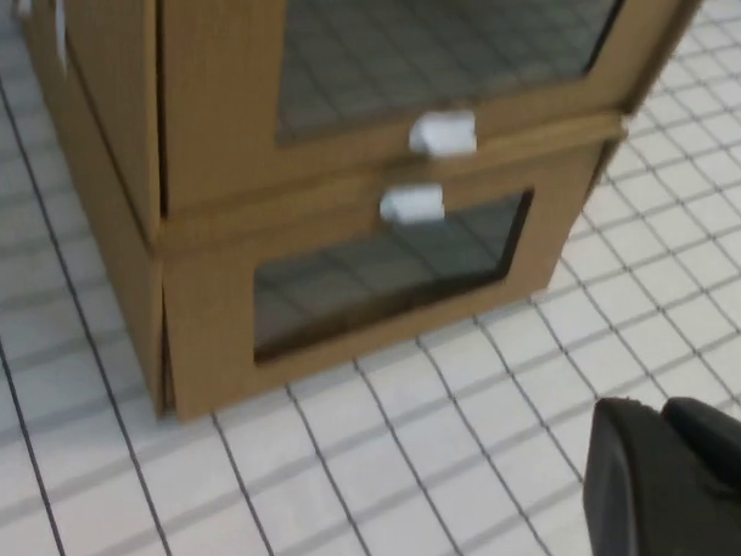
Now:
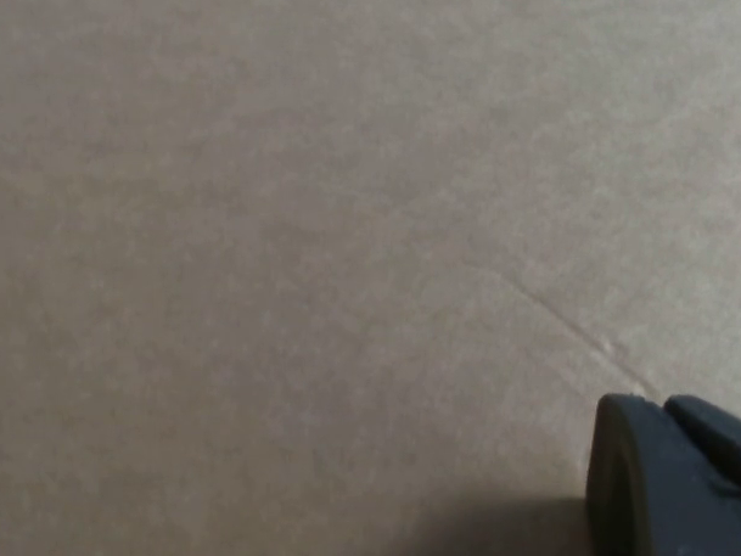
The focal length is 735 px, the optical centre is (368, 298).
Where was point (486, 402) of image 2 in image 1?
out of view
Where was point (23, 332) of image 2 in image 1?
out of view
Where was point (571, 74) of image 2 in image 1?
out of view
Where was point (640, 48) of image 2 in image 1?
out of view
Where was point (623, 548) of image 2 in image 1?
on the gripper
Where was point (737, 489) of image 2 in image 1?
on the gripper
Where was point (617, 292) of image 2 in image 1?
out of view
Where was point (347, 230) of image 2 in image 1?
out of view
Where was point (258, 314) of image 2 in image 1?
out of view
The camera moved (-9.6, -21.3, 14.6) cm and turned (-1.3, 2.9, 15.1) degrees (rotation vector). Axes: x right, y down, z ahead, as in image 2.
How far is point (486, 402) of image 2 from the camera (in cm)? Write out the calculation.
Match in image 1: out of view, so can't triangulate
Estimated depth ≈ 14.7 cm
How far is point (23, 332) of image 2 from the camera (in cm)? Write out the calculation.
Match in image 1: out of view, so can't triangulate
Estimated depth ≈ 15.1 cm
